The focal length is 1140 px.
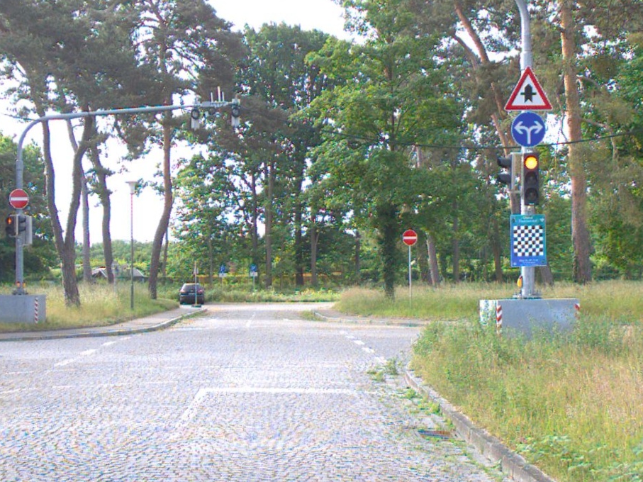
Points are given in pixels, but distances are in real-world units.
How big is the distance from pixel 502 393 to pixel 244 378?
18.9ft

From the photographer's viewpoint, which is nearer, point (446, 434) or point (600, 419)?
point (600, 419)

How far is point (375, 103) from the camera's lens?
47093 mm

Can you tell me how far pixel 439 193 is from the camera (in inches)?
1862

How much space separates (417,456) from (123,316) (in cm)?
3490

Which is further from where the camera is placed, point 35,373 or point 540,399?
point 35,373

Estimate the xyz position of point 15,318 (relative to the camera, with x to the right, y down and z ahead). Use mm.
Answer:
(-9556, 2314, 35715)

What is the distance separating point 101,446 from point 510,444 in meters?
3.78

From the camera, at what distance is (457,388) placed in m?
14.3

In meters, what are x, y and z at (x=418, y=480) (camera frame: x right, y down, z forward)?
(0.78, 1.82, 9.09)

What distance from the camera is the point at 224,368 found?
20.0 m

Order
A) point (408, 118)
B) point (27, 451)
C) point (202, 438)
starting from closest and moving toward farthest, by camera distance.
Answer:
point (27, 451), point (202, 438), point (408, 118)

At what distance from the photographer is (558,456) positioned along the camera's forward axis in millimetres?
9396

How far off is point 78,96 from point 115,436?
2894 cm

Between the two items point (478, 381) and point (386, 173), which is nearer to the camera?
point (478, 381)

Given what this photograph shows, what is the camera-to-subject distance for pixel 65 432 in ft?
38.7

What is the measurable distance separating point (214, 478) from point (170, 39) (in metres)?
52.8

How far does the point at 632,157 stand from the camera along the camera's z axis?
158 feet

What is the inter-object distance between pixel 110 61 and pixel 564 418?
3166cm

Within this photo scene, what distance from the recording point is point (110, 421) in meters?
12.5

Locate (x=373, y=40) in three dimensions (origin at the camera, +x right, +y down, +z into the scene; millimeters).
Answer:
(2338, -8461, 51066)

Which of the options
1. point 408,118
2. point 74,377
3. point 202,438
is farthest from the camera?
point 408,118

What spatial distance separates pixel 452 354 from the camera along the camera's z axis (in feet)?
51.8
